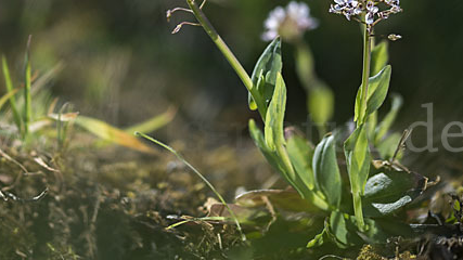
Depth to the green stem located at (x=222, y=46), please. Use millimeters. 217 millimetres
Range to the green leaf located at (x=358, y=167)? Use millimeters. 217 millimetres
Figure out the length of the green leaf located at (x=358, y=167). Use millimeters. 24 millimetres
